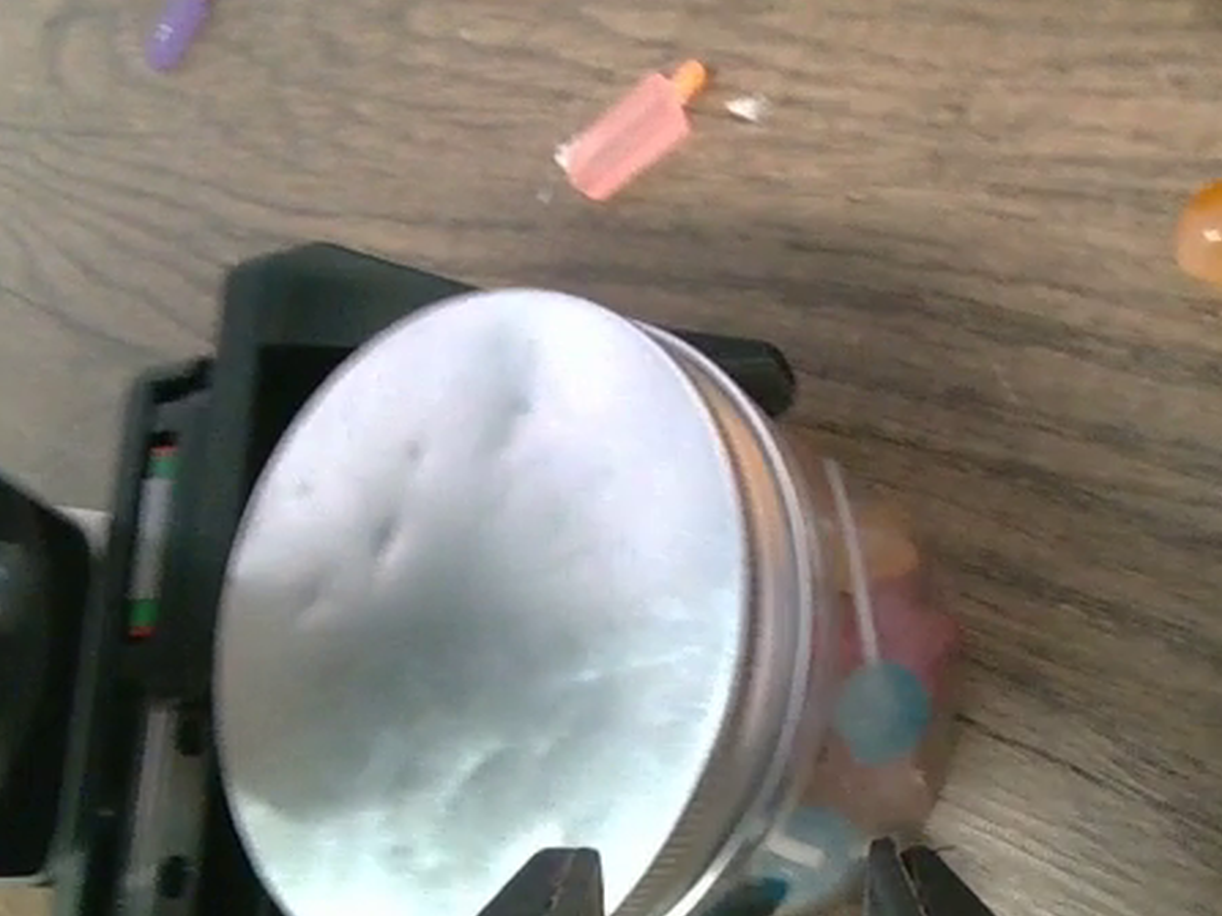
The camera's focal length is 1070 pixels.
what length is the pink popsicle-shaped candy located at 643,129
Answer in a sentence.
Tip to tip, the pink popsicle-shaped candy located at 643,129 measures about 3.6 centimetres.
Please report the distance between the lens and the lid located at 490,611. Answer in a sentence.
The distance between the lens and the lid located at 490,611 is 12.0 centimetres.
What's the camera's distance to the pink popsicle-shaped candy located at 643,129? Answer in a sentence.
The pink popsicle-shaped candy located at 643,129 appears at a camera distance of 22.0 centimetres.
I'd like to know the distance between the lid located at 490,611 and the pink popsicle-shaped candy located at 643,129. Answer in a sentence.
The segment joining the lid located at 490,611 and the pink popsicle-shaped candy located at 643,129 has a length of 13.5 centimetres.
